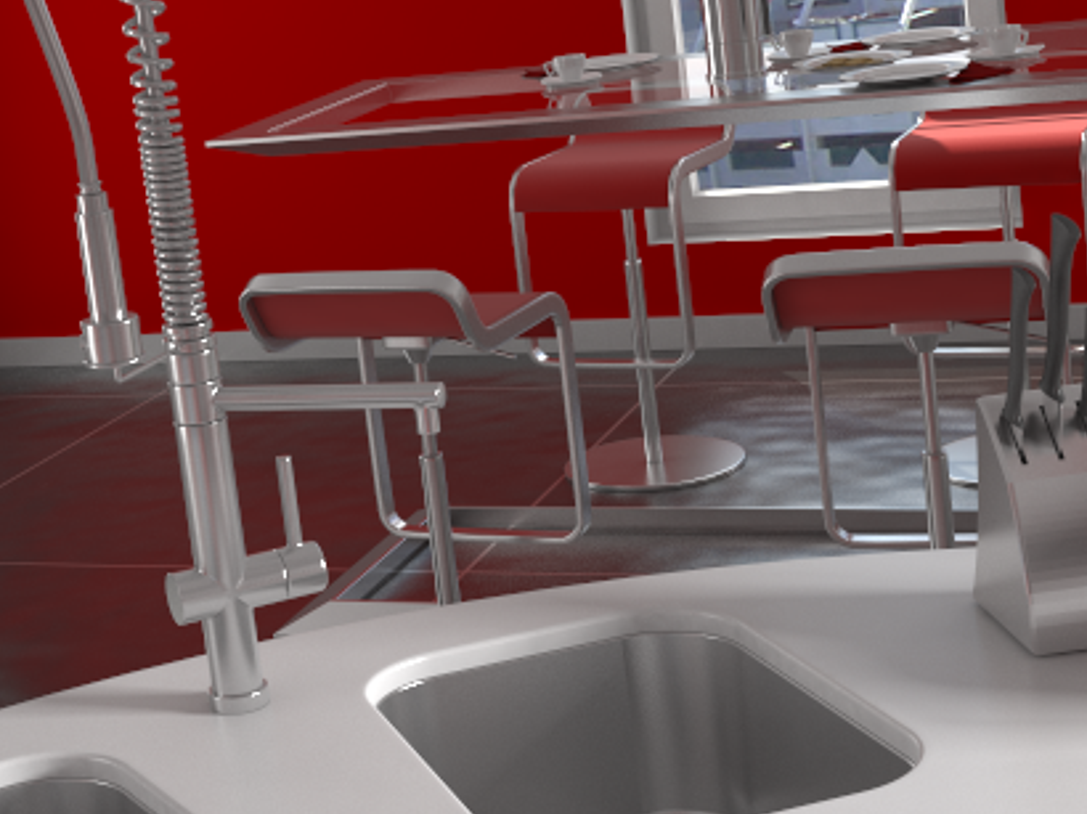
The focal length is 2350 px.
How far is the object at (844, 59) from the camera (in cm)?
429.4
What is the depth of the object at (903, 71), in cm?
403.4
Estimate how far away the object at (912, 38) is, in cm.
451.7
